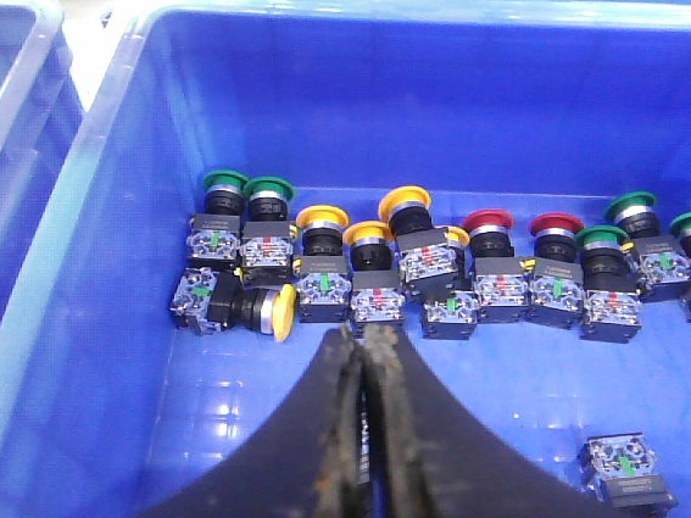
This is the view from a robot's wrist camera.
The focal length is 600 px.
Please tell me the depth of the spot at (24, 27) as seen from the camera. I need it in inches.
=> 14.3 inches
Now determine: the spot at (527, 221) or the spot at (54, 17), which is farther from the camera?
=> the spot at (527, 221)
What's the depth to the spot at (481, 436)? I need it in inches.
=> 2.9 inches
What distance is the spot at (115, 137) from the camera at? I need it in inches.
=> 11.9 inches
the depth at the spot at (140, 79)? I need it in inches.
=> 13.1 inches
